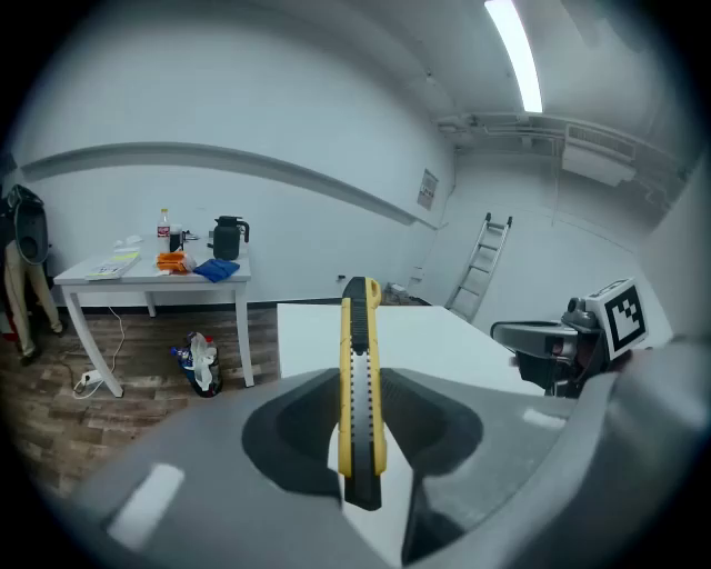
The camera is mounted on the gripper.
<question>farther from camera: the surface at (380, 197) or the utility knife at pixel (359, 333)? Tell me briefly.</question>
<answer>The more distant is the surface at (380, 197).</answer>
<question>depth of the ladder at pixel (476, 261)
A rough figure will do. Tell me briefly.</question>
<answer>2.1 m, roughly.</answer>
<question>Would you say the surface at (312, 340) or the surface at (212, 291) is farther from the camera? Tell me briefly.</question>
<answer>The surface at (212, 291) is more distant.</answer>
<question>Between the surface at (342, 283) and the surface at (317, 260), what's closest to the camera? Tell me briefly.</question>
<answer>Should be the surface at (317, 260).</answer>
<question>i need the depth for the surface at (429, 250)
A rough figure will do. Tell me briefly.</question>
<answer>Somewhere near 2.7 m.</answer>
